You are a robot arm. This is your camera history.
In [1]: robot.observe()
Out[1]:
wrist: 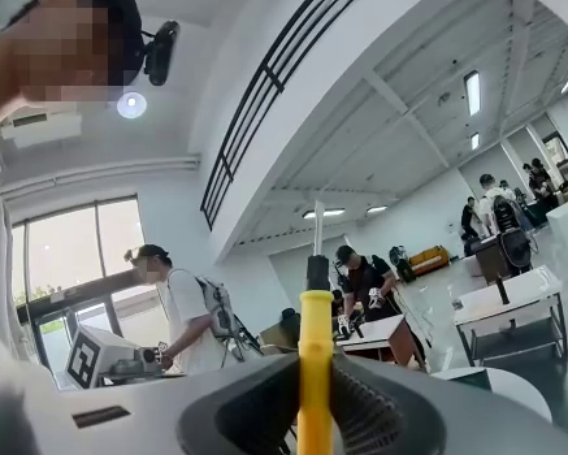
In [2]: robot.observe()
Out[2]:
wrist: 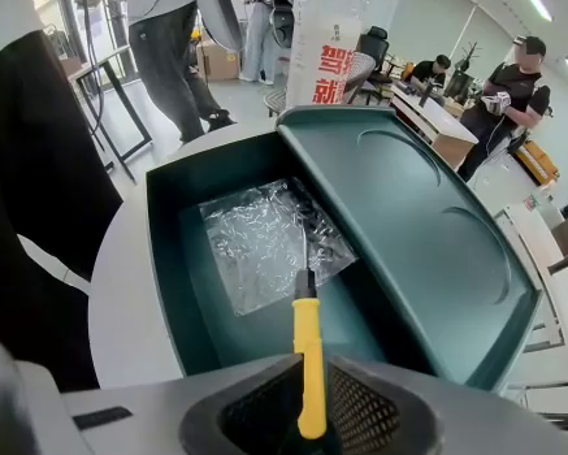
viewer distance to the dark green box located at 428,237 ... 0.1 m
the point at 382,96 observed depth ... 3.0 m
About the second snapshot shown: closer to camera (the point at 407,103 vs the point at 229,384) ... The point at 229,384
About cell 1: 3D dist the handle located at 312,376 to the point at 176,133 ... 4.7 m
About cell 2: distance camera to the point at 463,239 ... 0.1 m
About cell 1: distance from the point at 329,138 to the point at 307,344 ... 2.7 m
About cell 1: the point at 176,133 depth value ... 3.7 m
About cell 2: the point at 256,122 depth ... 0.3 m
